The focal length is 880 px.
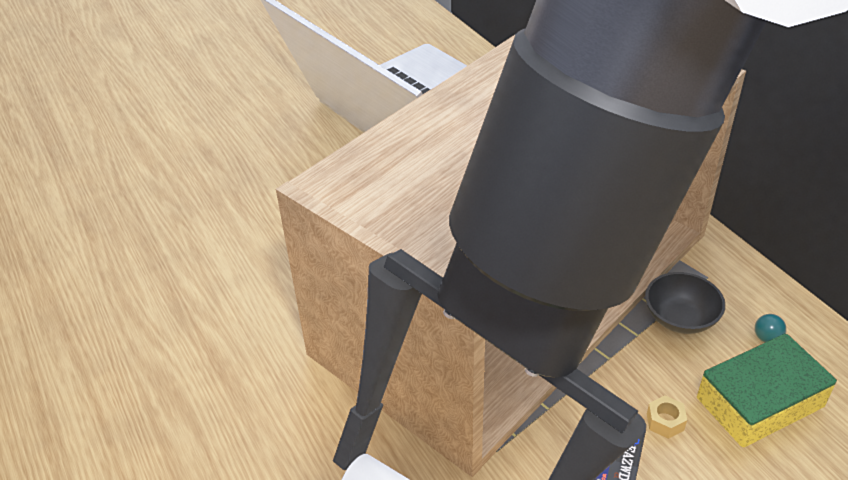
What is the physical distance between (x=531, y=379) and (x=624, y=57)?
0.660 metres

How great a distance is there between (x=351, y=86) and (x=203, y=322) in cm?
33.8

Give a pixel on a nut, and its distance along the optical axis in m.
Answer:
(669,409), 0.827 m

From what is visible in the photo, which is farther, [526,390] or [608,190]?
[526,390]

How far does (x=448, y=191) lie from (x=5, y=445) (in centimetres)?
48.6

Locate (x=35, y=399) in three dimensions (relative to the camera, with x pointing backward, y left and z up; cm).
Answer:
(-86.8, 38.4, -15.8)

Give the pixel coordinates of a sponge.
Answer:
[765,389]

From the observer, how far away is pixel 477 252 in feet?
0.849

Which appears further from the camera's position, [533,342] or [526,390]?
[526,390]

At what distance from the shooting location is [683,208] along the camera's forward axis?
0.994 meters

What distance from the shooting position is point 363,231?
2.321ft

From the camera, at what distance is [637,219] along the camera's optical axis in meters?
0.242

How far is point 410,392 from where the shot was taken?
0.782 meters

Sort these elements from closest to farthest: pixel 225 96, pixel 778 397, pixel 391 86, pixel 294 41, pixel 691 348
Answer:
pixel 778 397, pixel 691 348, pixel 391 86, pixel 294 41, pixel 225 96

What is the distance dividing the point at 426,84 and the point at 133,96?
42.3 centimetres

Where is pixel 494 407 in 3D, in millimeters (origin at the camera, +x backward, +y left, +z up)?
(-828, -66, -158)

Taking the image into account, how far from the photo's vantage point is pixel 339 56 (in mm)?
1015

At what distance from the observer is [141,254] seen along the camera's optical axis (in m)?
1.018

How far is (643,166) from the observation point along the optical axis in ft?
0.757
